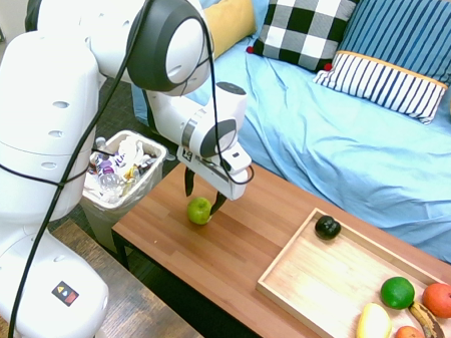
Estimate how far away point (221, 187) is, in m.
0.95
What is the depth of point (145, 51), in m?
0.39
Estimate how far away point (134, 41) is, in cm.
39.6
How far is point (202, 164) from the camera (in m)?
0.97
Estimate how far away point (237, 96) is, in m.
0.81
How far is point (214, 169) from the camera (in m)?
0.95
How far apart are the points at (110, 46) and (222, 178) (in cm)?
58.7
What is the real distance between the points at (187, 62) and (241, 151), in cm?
54.9
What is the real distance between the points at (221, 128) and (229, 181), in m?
0.19
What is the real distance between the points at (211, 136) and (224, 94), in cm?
10.0
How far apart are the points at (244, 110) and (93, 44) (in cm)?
49.4
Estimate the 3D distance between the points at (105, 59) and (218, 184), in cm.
59.9
